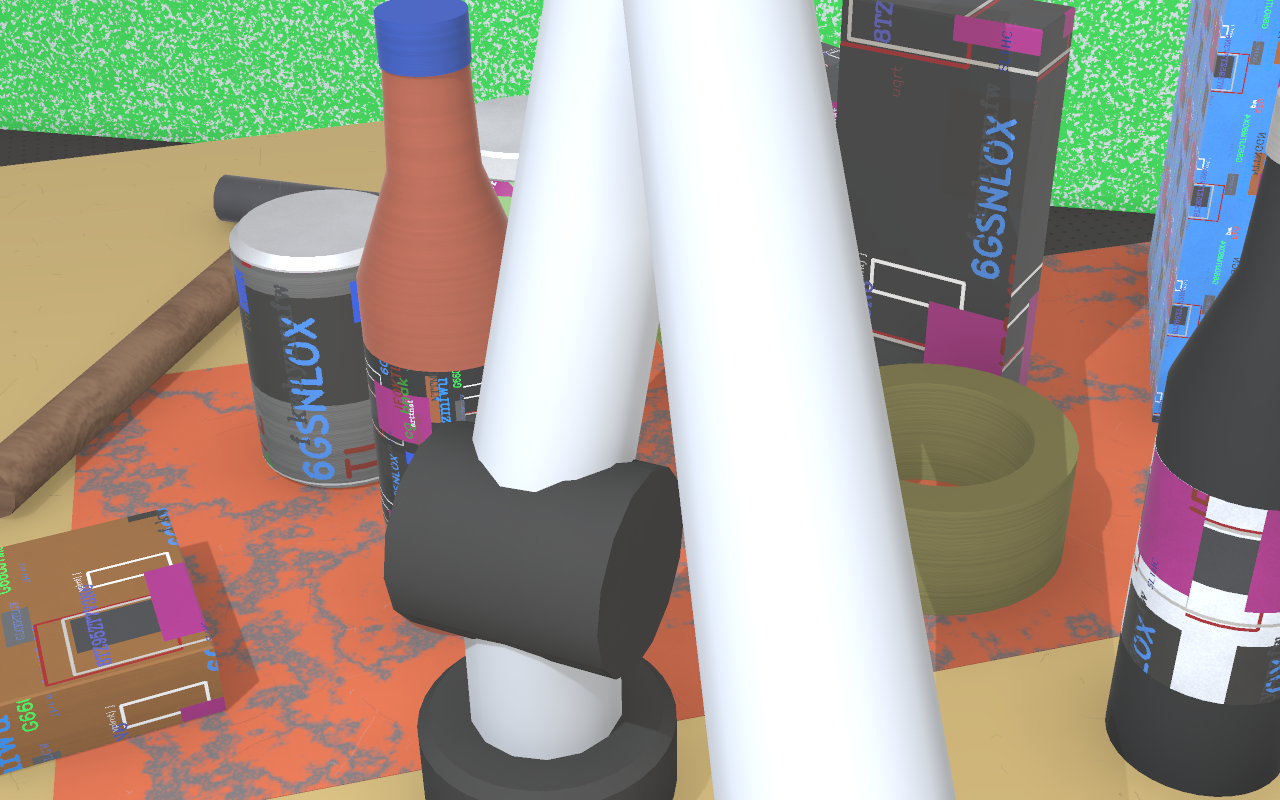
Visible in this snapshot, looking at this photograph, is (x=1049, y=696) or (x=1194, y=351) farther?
(x=1049, y=696)

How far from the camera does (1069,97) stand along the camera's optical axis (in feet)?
9.889

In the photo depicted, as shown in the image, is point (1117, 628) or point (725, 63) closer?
point (725, 63)

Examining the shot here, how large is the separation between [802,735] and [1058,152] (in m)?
2.913

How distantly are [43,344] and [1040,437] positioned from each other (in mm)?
489

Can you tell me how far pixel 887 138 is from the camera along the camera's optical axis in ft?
2.221

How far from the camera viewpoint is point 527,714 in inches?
19.35

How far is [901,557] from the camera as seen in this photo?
33.9cm

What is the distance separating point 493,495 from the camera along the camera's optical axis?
0.463m

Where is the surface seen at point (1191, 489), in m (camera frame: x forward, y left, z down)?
(0.484, -0.166, 0.027)

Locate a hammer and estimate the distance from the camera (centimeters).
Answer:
(132, 357), 74.5 centimeters

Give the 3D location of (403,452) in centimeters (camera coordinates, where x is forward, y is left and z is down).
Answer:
(56.9, 8.4, 1.9)

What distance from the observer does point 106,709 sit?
0.551 m

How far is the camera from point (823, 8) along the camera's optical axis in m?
3.025

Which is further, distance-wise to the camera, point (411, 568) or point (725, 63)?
point (411, 568)

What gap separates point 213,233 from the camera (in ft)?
2.999

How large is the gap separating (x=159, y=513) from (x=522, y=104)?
0.987ft

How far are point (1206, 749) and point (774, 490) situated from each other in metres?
0.260
